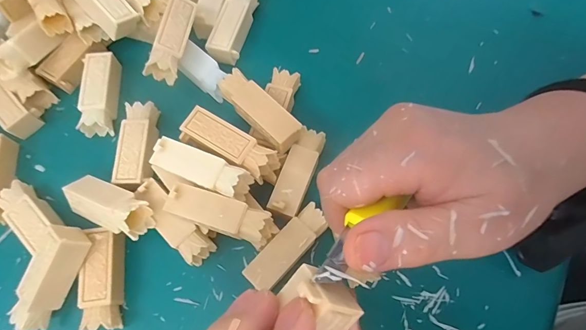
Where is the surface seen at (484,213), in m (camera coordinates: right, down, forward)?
(0.071, 0.018, 0.134)

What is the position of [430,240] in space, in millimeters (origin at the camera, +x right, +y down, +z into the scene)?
(50, 27, 130)

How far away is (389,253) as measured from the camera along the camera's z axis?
0.13 metres

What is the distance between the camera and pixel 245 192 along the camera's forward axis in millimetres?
228

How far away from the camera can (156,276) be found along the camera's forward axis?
239mm

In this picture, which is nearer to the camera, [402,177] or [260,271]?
[402,177]

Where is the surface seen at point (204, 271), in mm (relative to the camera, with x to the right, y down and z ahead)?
(-58, 70, 239)

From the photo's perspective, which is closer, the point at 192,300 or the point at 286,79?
the point at 192,300

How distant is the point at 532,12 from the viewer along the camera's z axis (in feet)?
0.99

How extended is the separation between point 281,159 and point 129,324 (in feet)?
0.47

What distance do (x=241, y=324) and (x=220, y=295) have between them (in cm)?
12.7

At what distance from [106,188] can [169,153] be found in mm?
49

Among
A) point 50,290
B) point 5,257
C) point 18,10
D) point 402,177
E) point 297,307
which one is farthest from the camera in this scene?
point 18,10

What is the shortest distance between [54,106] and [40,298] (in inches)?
5.82

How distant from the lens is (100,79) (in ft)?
0.89

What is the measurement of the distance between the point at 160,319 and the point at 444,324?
0.581ft

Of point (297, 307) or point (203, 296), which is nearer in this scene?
point (297, 307)

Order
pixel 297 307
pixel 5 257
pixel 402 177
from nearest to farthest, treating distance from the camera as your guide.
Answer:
pixel 297 307 < pixel 402 177 < pixel 5 257

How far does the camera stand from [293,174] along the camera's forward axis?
0.24 m

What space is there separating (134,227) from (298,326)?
0.15 meters

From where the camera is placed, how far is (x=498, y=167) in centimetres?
13.7

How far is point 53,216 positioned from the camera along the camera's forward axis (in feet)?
0.83

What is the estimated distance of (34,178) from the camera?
0.27m
